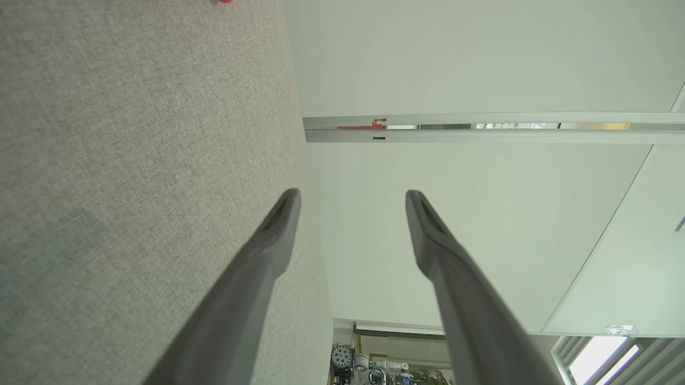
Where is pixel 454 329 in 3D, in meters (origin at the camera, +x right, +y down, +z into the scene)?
(0.028, 0.037, 0.064)

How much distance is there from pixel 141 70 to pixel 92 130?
0.138ft

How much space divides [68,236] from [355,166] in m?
0.717

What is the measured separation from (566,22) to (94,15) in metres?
0.793

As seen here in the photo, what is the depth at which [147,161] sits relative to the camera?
5.53 inches

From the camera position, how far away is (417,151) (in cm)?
74.8

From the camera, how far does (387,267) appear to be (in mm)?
1003

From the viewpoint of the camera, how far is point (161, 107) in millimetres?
147

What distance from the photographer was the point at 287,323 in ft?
1.096

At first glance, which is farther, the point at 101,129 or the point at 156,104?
the point at 156,104

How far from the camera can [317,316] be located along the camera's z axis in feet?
1.622

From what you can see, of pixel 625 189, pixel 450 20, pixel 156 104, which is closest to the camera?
pixel 156 104

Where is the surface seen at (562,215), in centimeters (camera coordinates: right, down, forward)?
(67.8, 10.0, 77.7)

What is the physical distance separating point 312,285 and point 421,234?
0.412 metres

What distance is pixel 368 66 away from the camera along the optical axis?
0.655 meters

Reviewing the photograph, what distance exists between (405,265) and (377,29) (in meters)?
0.790

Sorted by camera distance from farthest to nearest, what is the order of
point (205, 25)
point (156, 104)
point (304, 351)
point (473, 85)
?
point (473, 85), point (304, 351), point (205, 25), point (156, 104)

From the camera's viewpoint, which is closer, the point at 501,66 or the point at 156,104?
the point at 156,104

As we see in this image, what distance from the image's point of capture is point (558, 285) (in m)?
0.914

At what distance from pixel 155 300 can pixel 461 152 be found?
748 mm

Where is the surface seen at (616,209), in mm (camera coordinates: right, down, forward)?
(817, 79, 735)

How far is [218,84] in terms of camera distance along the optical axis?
0.193 metres

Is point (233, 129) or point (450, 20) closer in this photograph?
point (233, 129)
